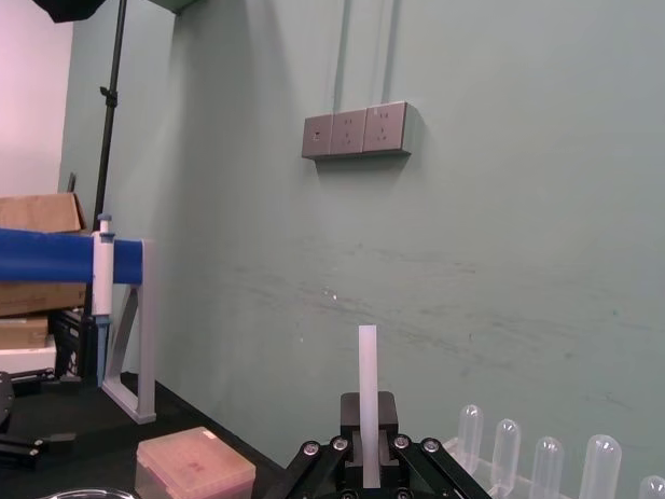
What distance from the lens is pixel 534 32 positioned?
25.19 inches

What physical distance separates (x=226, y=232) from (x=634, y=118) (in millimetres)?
950

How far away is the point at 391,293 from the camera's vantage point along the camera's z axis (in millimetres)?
789

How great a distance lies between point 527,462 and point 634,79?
547 mm

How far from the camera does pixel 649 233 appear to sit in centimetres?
52.2

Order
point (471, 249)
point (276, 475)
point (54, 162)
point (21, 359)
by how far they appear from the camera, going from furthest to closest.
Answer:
point (54, 162) > point (21, 359) > point (471, 249) > point (276, 475)

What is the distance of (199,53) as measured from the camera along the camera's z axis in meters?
1.37

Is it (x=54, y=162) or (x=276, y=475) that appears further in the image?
(x=54, y=162)

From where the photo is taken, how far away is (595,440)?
0.654 feet

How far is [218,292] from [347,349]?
1.632 feet

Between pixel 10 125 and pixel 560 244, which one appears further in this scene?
pixel 10 125

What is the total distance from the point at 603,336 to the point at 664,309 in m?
0.08

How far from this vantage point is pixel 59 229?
1.61 m

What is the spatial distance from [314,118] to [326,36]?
0.21m

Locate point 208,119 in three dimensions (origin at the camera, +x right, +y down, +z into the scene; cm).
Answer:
(-37.7, -39.7, 129.9)

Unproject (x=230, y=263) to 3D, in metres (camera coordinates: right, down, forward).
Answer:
(-0.278, 0.038, 1.162)

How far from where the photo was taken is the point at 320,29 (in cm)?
97.5

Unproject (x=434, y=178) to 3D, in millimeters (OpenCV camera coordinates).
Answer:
(180, -125, 742)

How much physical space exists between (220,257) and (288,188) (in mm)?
325

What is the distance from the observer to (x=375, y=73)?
85.2 cm

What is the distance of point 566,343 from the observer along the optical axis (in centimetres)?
57.8

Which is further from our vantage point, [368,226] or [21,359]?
[21,359]

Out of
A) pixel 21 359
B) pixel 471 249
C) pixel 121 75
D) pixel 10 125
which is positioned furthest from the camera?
pixel 10 125
